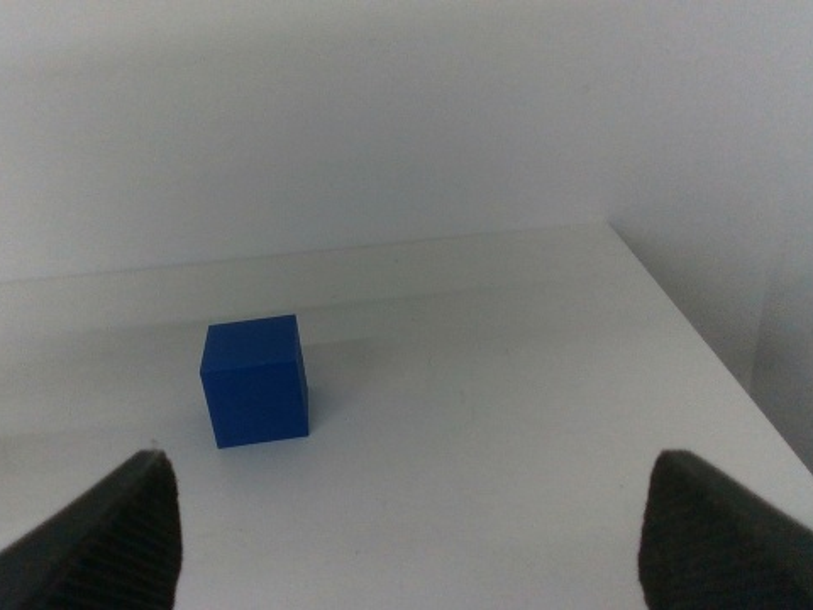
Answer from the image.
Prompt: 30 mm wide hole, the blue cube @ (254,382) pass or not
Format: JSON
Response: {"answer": false}

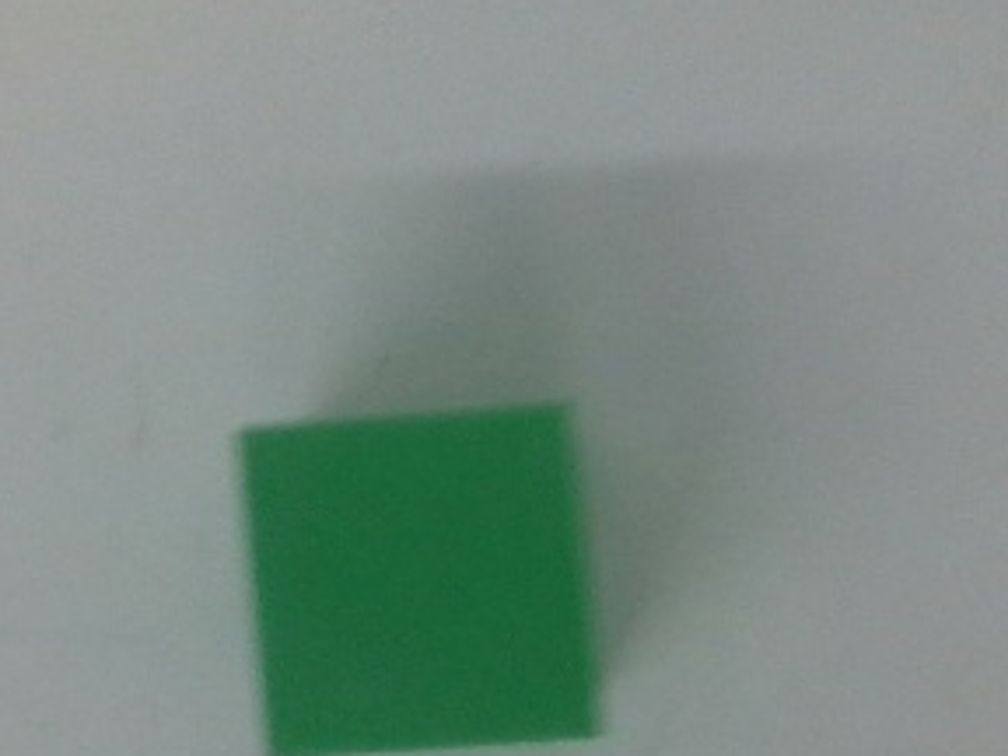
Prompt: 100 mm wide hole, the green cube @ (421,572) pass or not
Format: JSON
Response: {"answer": true}

